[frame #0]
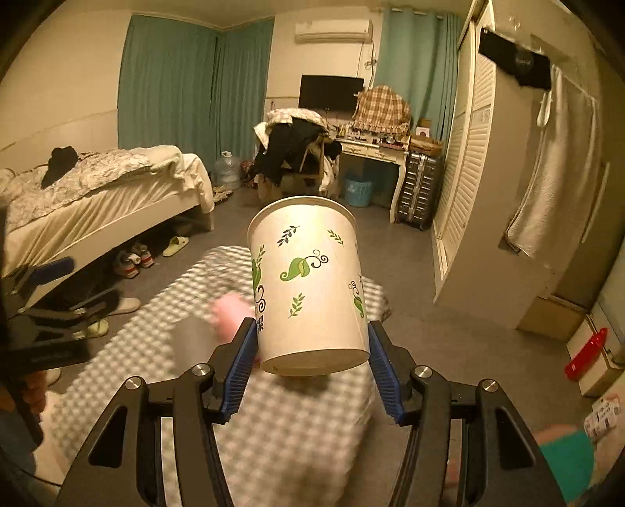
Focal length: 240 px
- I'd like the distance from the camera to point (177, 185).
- ~130.2 centimetres.
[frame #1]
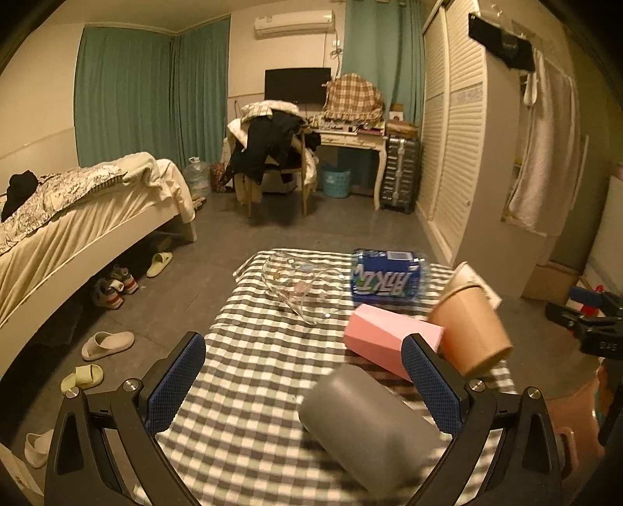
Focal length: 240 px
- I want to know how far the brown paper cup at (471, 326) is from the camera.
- ~19.0 centimetres.
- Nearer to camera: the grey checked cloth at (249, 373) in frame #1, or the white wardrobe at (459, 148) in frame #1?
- The grey checked cloth.
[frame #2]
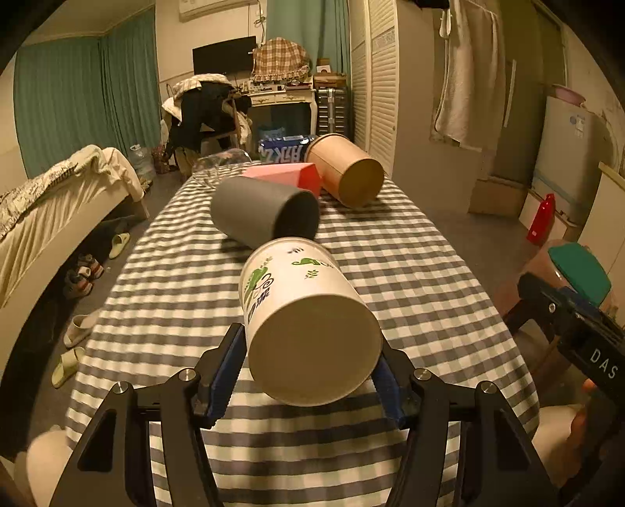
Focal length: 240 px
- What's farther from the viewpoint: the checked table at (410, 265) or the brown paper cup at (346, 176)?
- The brown paper cup.
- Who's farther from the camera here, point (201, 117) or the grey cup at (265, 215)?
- Point (201, 117).
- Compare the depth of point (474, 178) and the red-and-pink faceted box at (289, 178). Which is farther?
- Point (474, 178).
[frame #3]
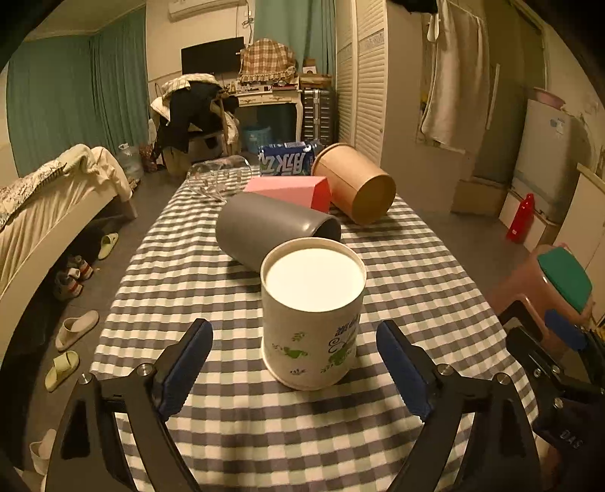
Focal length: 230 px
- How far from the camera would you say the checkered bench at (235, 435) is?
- ~11.4 centimetres.
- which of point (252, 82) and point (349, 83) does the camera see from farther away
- Point (252, 82).
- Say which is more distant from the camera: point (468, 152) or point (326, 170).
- Point (468, 152).
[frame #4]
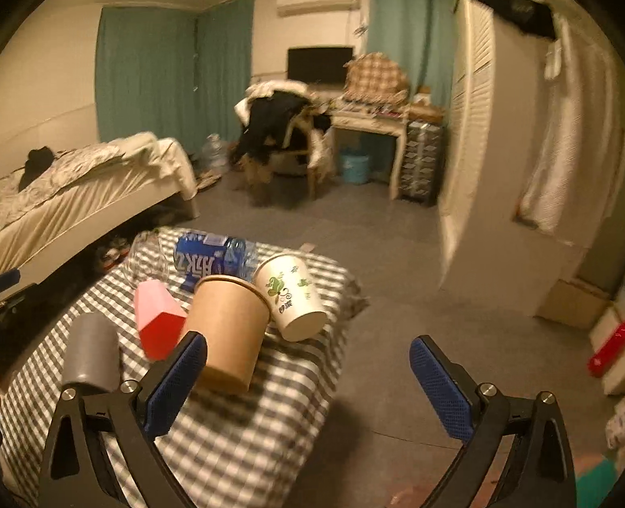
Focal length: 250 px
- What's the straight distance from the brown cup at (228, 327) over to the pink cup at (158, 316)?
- ~8.0 centimetres.
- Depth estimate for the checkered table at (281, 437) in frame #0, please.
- ~22.3 centimetres.
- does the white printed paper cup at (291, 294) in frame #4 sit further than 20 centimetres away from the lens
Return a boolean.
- True
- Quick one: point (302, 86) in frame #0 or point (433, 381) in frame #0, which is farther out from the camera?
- Point (302, 86) in frame #0.
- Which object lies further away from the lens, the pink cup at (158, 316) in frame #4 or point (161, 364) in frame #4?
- The pink cup at (158, 316) in frame #4.
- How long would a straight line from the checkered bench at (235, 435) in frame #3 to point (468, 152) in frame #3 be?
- ~170.2 centimetres.
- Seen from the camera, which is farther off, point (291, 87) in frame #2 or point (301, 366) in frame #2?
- Point (291, 87) in frame #2.
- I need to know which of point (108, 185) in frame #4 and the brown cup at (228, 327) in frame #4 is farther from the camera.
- Point (108, 185) in frame #4.
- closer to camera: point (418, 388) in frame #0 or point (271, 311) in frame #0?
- Point (418, 388) in frame #0.
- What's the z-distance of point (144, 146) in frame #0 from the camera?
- ~213.3 centimetres.
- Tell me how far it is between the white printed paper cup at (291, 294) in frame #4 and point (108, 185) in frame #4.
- ~133.6 centimetres.
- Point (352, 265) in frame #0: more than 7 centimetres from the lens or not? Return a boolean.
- True
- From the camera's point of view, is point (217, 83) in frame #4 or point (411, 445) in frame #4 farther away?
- Point (217, 83) in frame #4.
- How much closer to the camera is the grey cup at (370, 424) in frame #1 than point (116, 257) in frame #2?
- 98.0 centimetres.
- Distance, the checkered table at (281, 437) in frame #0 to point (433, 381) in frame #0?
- ~23.8 centimetres.
